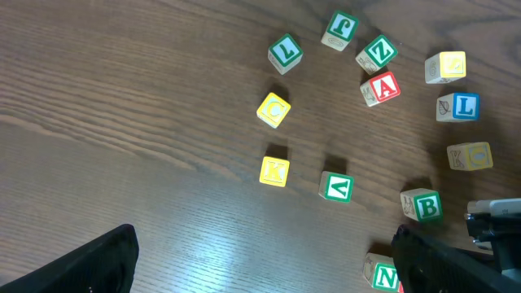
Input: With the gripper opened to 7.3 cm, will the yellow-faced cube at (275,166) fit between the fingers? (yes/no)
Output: Yes
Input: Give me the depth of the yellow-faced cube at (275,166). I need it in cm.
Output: 30.2
